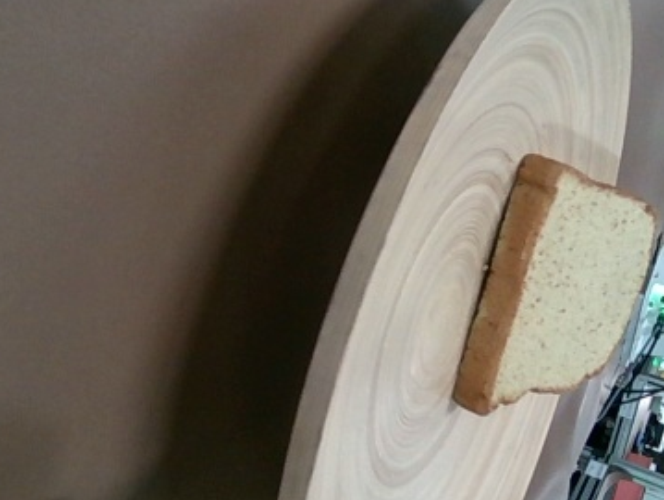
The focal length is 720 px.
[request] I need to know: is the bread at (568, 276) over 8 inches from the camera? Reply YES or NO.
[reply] YES
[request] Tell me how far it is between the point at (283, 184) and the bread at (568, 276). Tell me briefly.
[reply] roughly 6.9 inches
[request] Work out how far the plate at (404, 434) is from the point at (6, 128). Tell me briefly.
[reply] It comes to 7.7 inches.
